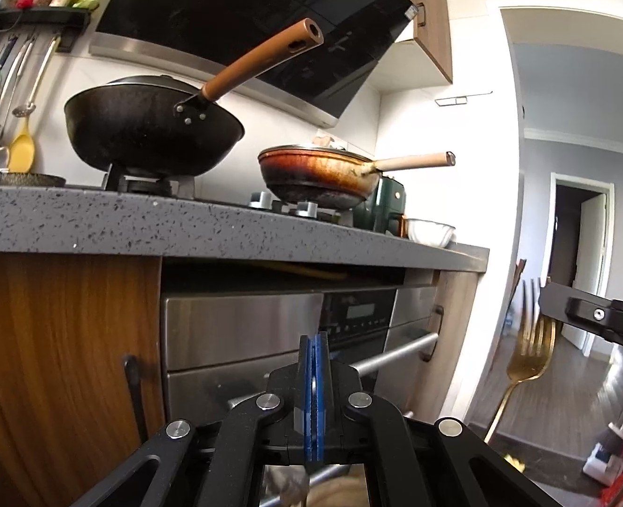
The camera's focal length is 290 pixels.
**what's the gap in depth from point column 80, row 148 to point column 356, row 191
(in centimetres)**
33

**Could you tell me how far apart point column 397, row 178 and point column 381, row 144 really are? (in centimetres)**
21

**how much further is point column 397, row 178 than point column 184, row 288 from the cam
(in centimetres)**
96

**From the camera, how far is point column 208, row 456? (in centimetres)**
6

**What distance separates point column 356, row 191 from point column 208, row 456? (in centimetres)**
65

**depth from camera for point column 381, row 144
(in centimetres)**
129

